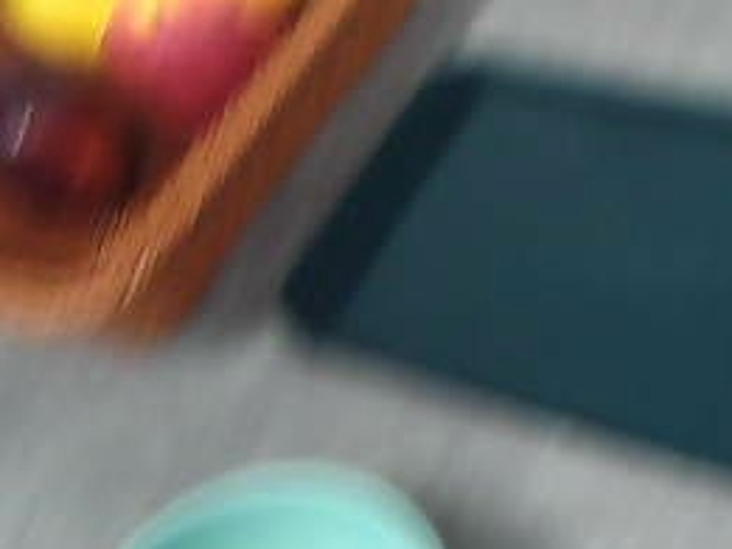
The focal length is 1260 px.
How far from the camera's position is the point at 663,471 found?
0.411 meters

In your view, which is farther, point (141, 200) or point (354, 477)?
point (141, 200)

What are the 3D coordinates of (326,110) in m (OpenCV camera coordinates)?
(-0.016, -0.072, 0.573)

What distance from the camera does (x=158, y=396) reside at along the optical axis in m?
0.511

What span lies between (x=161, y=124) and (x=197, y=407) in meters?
0.155

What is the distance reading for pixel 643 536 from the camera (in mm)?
400

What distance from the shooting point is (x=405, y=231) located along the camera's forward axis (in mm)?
517

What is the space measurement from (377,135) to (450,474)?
179mm

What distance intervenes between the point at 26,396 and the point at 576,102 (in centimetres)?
25.4

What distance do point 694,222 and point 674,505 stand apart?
0.119 metres

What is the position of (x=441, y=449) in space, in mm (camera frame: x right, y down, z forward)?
(26, 62, 449)

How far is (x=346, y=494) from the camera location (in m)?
0.410

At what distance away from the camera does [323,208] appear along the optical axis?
54.5 centimetres

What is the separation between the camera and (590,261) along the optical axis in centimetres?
47.4

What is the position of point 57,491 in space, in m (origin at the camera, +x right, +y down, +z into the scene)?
(-0.115, 0.083, 0.498)

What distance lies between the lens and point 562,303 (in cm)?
46.6

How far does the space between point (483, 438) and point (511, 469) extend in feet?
0.058

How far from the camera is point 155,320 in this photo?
1.688 ft

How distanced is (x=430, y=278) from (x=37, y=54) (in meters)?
0.242
